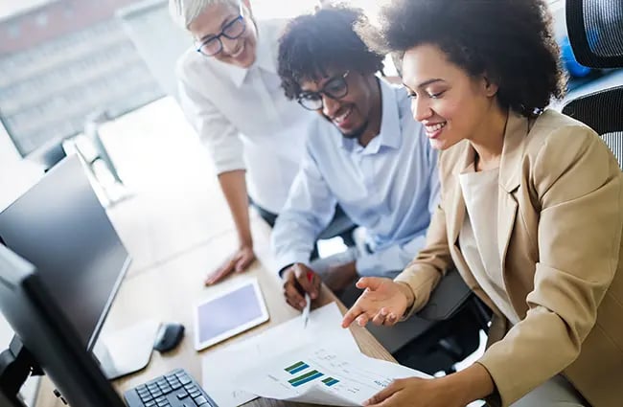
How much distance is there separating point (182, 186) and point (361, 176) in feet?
4.21

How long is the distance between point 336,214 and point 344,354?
2.77 feet

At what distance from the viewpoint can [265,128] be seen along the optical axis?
1704mm

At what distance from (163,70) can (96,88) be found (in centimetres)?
53

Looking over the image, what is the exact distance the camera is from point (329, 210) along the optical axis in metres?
1.60

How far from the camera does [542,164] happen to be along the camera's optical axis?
81cm

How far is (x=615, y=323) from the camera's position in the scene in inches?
34.0

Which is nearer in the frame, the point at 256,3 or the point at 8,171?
the point at 256,3

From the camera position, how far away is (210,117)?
168cm

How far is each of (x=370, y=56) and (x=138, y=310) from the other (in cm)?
95

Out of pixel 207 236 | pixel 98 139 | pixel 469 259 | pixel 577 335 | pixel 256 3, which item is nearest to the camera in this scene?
pixel 577 335

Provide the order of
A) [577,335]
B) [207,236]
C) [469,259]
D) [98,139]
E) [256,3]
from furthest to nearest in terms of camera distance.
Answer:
1. [98,139]
2. [207,236]
3. [256,3]
4. [469,259]
5. [577,335]

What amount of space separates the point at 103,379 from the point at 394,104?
0.98 metres

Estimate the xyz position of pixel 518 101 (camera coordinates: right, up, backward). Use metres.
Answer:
(0.35, 0.17, -0.86)

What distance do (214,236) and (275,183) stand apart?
11.3 inches

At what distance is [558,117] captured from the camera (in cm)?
87

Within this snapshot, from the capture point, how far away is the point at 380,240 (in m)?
1.57

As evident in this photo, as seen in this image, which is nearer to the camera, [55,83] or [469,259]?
[469,259]

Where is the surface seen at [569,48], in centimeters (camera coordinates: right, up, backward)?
(47, 28, -93)

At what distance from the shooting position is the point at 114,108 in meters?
2.87

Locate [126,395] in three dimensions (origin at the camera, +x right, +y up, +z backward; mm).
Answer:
(-364, -376, -1010)

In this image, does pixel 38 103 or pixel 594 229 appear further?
pixel 38 103

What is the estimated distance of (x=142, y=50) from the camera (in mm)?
2549
